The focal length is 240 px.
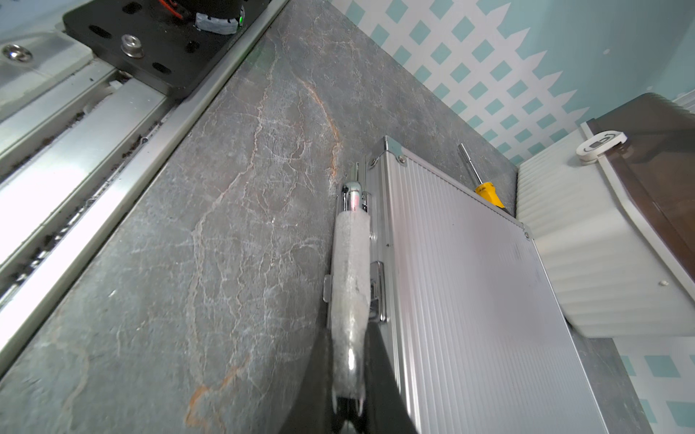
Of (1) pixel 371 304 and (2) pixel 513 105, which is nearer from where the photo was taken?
(1) pixel 371 304

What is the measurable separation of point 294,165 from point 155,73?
0.350 ft

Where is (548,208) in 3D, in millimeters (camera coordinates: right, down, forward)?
(306, -3, 360)

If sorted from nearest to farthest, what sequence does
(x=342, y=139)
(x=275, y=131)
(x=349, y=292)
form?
(x=349, y=292) → (x=275, y=131) → (x=342, y=139)

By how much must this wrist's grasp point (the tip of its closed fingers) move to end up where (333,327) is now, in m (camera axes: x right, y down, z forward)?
(-0.004, -0.007, 0.003)

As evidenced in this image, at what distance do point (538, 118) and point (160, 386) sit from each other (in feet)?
2.482

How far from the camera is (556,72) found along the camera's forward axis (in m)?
0.491

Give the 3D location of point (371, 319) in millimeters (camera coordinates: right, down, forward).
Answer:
(15, 52, 124)

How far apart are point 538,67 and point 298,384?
655mm

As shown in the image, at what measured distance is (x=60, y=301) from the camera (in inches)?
4.10

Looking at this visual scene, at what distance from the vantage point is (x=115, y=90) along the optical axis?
0.154 metres

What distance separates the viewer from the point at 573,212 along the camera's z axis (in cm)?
31.6

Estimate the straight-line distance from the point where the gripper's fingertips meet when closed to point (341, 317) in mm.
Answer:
11

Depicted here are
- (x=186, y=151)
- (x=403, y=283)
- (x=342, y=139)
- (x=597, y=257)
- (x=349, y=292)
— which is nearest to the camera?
(x=349, y=292)

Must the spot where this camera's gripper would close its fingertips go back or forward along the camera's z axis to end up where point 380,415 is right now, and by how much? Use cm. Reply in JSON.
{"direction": "back", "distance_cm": 3.7}

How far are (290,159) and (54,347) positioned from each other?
15.8 centimetres

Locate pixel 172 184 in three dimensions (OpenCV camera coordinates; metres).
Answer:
(-0.102, -0.015, 0.146)

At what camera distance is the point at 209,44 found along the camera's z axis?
0.645 feet

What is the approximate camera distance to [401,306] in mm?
123

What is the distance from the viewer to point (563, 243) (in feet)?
1.020

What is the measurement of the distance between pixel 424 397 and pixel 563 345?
0.578ft

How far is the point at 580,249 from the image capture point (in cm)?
30.1

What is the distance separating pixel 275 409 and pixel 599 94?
765 mm

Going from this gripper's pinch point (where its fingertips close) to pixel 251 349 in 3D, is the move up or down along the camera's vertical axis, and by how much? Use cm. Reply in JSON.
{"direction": "down", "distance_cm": 2.0}

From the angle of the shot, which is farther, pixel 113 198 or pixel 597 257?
pixel 597 257

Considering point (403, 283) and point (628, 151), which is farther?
point (628, 151)

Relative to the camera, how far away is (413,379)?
4.32 inches
